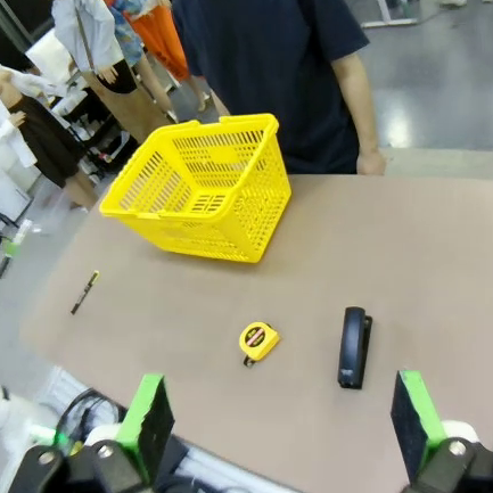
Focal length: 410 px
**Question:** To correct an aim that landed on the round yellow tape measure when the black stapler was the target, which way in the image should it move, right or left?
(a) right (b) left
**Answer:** (a)

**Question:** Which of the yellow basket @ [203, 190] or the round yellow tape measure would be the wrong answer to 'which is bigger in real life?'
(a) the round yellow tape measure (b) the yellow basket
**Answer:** (a)

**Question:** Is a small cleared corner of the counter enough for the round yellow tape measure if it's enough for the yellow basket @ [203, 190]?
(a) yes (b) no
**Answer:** (a)

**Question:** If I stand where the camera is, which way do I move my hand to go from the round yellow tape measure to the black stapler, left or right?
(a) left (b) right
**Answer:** (b)

